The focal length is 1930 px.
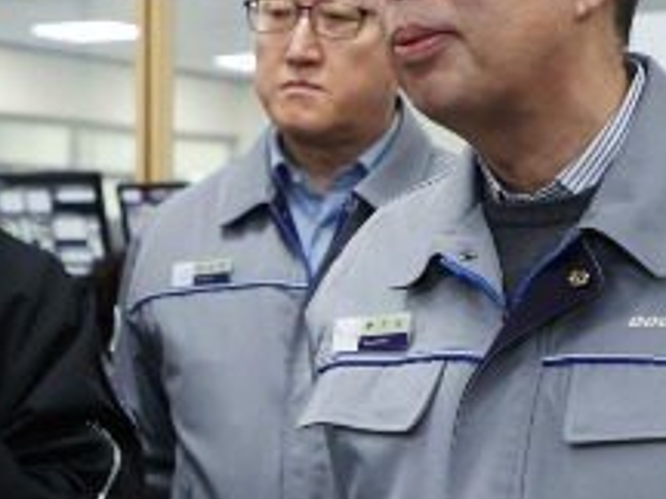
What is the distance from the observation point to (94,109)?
20.9 feet

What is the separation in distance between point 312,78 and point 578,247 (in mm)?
1095

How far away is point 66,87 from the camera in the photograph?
636cm

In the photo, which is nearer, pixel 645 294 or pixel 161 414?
pixel 645 294

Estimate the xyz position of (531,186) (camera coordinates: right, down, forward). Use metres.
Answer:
(0.16, -0.05, 1.56)

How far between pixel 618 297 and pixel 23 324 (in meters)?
0.55

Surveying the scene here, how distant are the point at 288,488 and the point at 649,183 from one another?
98cm

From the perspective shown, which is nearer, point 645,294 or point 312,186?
point 645,294

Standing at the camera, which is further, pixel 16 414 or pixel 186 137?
pixel 186 137

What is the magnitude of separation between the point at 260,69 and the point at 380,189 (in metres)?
0.24

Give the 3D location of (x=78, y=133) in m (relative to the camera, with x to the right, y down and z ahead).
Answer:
(-0.85, -0.39, 6.41)

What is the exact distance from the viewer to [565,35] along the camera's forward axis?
150cm

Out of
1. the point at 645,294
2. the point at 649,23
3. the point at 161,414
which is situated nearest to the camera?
the point at 645,294

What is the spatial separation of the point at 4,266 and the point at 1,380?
0.11 metres

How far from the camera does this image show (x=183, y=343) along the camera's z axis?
2.47 metres

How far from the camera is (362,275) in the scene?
164 centimetres

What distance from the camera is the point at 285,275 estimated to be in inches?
97.7

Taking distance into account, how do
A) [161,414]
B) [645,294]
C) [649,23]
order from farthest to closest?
[649,23], [161,414], [645,294]

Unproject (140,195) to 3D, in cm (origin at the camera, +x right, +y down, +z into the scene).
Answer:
(-45, -13, 451)

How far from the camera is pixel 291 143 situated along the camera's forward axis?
8.40ft

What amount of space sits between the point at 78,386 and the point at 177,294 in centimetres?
81

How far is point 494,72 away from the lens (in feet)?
4.86

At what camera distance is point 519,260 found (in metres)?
1.55
